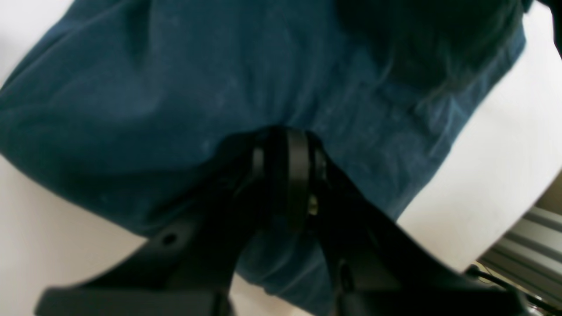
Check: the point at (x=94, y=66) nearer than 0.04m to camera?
No
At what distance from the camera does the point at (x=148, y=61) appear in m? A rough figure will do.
0.09
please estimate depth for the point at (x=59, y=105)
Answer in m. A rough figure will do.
0.08
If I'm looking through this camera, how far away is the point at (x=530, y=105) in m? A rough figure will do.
0.17
